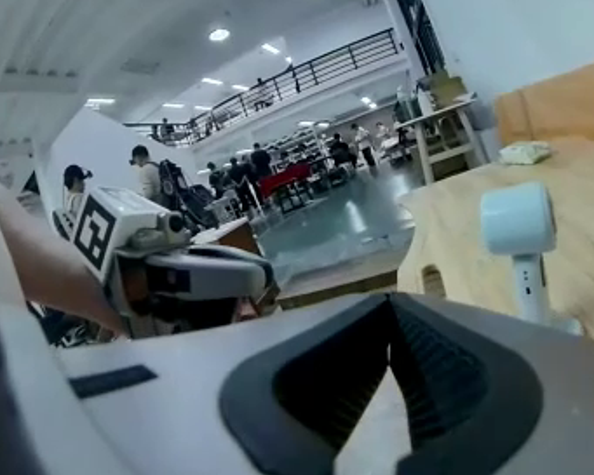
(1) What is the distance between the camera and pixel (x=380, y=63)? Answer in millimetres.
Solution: roughly 4352 mm
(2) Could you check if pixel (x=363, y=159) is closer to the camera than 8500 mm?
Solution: yes
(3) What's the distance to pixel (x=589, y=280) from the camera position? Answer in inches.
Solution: roughly 7.9 in
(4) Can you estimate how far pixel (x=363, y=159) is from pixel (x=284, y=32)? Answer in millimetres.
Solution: roughly 3409 mm
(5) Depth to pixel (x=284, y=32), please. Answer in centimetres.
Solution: roughly 485.3 cm
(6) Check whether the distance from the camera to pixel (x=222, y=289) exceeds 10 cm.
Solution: yes
